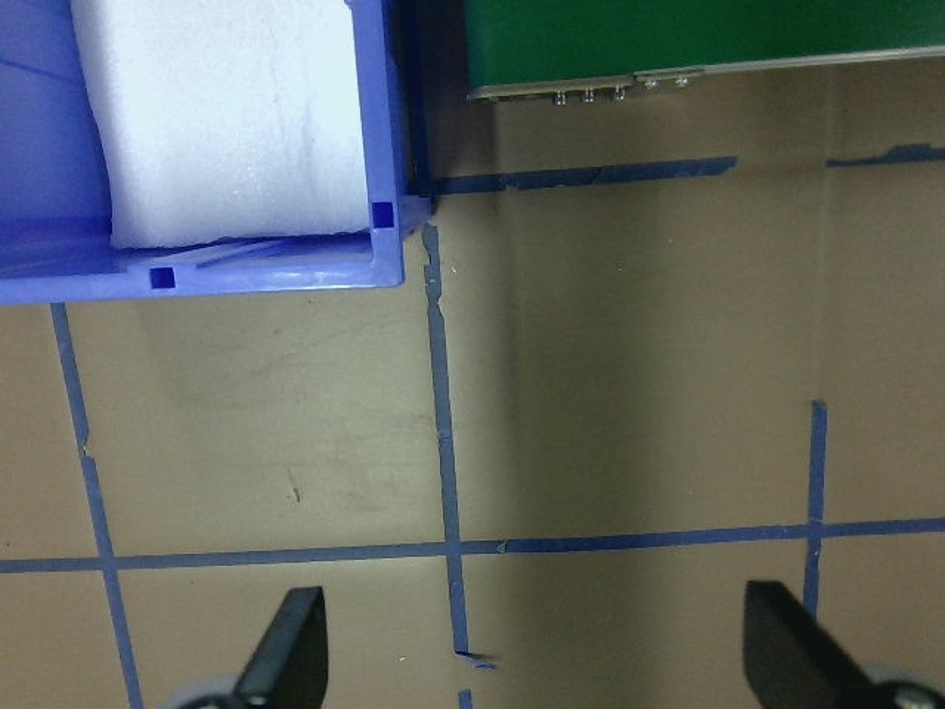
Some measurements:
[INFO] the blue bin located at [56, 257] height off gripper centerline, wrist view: 0.086 m up
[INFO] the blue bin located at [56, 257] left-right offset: 0.230 m left
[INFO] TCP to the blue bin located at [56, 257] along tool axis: 0.201 m
